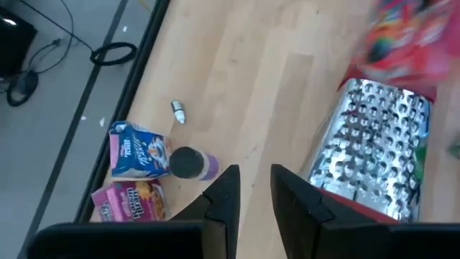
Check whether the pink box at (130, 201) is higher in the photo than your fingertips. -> No.
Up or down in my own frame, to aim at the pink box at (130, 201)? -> Down.
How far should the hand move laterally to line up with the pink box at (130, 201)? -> Left: 16.1 centimeters.
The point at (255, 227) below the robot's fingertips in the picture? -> Yes.
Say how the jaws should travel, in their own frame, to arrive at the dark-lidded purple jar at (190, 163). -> Left: 6.7 centimeters, then down: 9.3 centimeters, then forward: 18.5 centimeters.
